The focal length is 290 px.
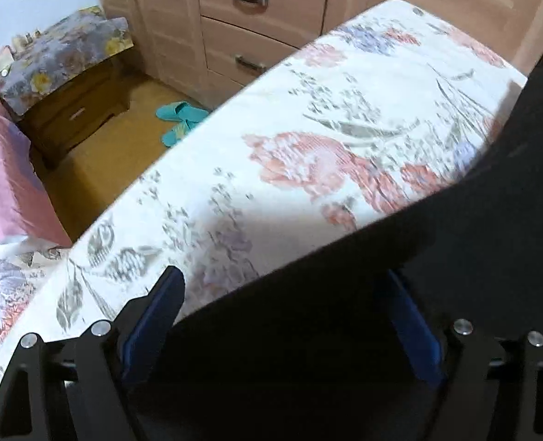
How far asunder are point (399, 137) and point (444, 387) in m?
0.178

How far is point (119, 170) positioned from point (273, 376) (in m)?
1.012

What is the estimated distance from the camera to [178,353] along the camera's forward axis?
11.3 centimetres

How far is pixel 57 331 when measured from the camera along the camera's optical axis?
122mm

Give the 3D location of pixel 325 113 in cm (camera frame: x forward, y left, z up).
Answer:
(19.2, -3.8, 7.7)

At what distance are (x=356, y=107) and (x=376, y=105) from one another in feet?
0.061

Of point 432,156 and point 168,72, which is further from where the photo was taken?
point 168,72

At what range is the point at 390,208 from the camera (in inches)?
6.41

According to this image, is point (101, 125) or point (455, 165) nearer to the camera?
point (455, 165)

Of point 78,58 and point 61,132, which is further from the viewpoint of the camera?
point 61,132

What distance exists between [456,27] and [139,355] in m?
0.532

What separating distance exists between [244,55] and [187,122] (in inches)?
15.59

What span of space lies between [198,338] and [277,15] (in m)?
0.657

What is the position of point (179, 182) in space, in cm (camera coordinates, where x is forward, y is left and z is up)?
(16.4, 5.6, 2.2)

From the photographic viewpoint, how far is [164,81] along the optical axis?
1082mm

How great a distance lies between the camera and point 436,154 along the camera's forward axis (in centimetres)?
18.2

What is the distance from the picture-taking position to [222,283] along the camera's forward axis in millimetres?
142

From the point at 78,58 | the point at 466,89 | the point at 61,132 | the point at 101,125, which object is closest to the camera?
the point at 466,89

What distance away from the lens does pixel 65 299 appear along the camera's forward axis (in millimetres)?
130

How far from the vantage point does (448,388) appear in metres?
0.047

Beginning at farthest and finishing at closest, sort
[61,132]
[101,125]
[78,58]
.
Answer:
[101,125], [61,132], [78,58]

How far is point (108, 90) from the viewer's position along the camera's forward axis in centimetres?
95.3

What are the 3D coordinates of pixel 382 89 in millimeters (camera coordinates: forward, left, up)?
(209, -94, 109)
